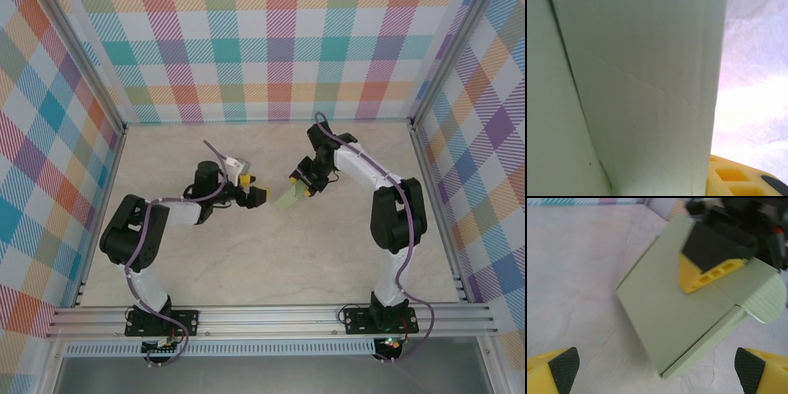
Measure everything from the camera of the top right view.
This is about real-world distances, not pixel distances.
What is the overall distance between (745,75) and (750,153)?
0.329 feet

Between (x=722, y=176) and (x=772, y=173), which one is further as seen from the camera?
(x=772, y=173)

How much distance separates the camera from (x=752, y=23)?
4.52 inches

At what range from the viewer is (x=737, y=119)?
0.541 ft

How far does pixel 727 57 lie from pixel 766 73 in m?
0.034

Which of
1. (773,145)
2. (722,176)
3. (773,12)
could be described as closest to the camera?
(722,176)

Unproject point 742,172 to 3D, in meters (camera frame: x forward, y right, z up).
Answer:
(0.064, 0.035, -0.030)

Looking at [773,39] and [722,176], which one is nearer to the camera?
[722,176]

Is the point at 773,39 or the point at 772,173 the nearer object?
the point at 773,39

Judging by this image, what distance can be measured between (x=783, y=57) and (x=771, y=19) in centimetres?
3.0

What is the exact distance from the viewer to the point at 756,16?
11.2 centimetres

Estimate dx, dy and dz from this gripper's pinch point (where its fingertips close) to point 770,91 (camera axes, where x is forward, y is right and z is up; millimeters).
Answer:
(44, 97, 41)

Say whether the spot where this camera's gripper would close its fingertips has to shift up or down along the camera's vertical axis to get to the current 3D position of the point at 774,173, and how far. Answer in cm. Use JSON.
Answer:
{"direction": "down", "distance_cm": 5.3}

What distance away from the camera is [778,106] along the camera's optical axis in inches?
5.54

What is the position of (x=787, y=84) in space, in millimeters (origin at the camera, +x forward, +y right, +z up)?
(128, 107, 11)

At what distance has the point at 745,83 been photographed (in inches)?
5.57

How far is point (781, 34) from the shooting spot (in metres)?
0.112

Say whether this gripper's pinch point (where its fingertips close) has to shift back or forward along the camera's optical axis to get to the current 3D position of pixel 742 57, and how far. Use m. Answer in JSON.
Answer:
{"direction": "forward", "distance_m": 0.037}

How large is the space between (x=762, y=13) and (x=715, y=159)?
10.4cm

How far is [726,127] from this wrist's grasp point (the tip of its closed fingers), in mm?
114

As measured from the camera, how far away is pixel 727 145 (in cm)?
19.1

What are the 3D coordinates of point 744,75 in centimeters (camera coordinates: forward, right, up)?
(13.8, 7.7, 2.0)

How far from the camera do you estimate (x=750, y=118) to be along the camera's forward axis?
0.519 ft

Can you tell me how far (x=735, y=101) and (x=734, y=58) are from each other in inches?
1.75

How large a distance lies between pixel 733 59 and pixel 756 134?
0.283ft

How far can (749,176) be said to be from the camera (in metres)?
0.061

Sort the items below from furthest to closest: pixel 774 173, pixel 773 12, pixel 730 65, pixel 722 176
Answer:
pixel 774 173, pixel 730 65, pixel 773 12, pixel 722 176
